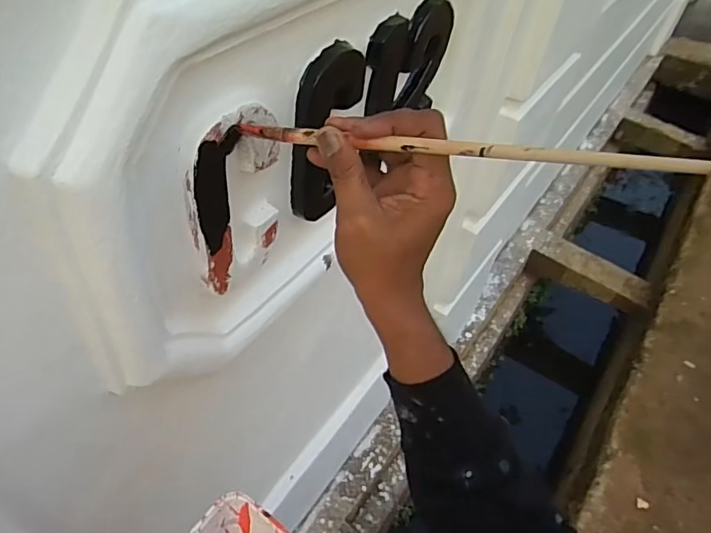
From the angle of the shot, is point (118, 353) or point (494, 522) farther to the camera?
point (118, 353)

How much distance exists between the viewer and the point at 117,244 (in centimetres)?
32.3

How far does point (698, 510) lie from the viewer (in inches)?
52.40

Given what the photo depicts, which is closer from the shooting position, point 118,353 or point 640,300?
point 118,353

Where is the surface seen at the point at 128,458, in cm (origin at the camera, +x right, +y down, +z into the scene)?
(-24.0, 20.2, 53.2)

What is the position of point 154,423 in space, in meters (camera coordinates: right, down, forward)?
(-0.216, 0.168, 0.541)

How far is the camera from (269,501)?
1018mm

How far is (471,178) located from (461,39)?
395 millimetres

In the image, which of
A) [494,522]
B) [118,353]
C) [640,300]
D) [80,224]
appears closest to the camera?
[80,224]

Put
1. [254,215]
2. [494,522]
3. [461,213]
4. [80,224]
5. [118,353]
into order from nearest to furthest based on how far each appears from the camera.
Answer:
[80,224], [494,522], [118,353], [254,215], [461,213]

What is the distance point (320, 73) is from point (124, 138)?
0.218m

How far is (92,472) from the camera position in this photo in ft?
1.605

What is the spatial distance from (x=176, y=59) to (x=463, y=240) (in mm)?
964

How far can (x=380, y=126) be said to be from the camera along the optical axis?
1.029ft

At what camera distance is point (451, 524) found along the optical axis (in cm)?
37.7

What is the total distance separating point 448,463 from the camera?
14.36 inches

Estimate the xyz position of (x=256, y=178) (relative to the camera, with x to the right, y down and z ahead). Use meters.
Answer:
(-0.096, -0.086, 0.484)

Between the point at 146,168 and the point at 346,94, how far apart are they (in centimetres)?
22.2

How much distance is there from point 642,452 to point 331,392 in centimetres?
100.8

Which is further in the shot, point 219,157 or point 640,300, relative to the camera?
point 640,300

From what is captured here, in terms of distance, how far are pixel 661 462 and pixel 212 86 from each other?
162.1 cm

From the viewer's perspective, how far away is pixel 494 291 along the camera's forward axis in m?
1.873

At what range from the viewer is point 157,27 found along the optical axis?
10.81 inches
